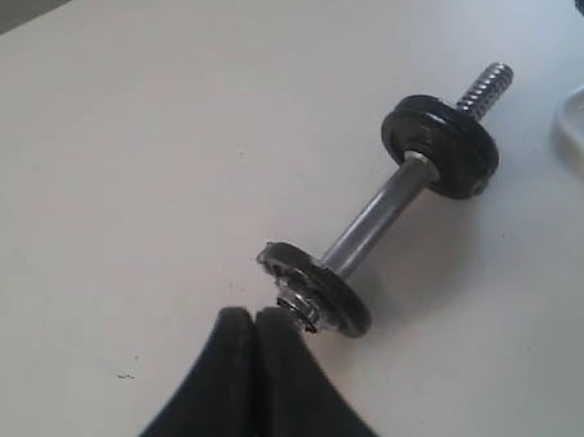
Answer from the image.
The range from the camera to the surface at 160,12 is 0.697 m.
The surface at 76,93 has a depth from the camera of 0.652 m.
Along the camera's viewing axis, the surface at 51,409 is 0.495 m out.
